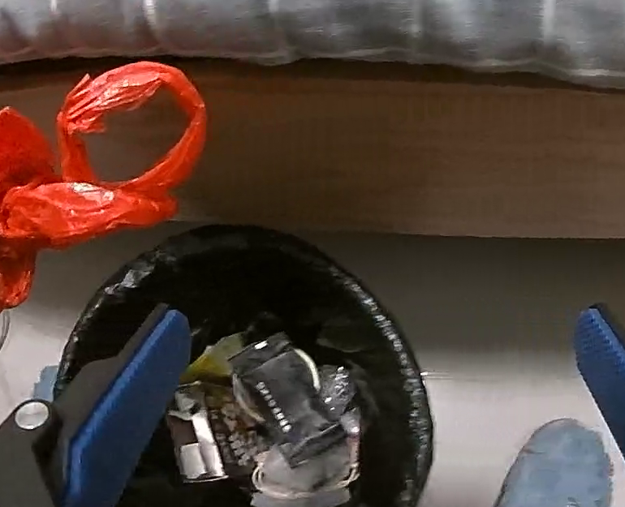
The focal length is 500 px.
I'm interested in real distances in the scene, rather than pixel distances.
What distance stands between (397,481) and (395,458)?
2.1 centimetres

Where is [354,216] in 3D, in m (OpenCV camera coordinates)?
(0.028, -0.025, 0.340)

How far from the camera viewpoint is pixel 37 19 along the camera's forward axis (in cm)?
17.4

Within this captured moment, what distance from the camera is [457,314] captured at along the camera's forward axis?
1.868 ft

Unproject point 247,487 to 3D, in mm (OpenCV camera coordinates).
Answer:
(-72, 237, 464)

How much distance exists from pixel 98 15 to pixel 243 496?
44.8 centimetres

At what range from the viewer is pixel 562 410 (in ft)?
1.67

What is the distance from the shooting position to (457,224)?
33.2 cm

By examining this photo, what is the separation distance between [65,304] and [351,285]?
49.7 centimetres

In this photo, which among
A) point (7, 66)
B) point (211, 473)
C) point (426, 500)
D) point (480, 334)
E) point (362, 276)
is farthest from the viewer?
point (362, 276)

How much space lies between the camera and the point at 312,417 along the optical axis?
1.456 ft

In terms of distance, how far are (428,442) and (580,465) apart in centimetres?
27.3

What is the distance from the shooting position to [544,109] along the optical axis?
20.9 cm

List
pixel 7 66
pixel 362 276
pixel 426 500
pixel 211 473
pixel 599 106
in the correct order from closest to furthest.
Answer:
pixel 599 106 < pixel 7 66 < pixel 211 473 < pixel 426 500 < pixel 362 276

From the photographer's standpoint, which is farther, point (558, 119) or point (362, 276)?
point (362, 276)

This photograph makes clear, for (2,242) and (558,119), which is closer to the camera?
(2,242)

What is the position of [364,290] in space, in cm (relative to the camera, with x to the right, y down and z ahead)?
(3.5, 2.6, 34.2)

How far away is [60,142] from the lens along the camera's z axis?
0.463 ft

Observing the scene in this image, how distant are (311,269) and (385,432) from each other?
0.435 feet

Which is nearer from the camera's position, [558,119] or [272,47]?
[272,47]

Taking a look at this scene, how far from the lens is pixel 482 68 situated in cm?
16.8

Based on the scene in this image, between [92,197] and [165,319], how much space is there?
0.06 meters

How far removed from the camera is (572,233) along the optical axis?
326 mm
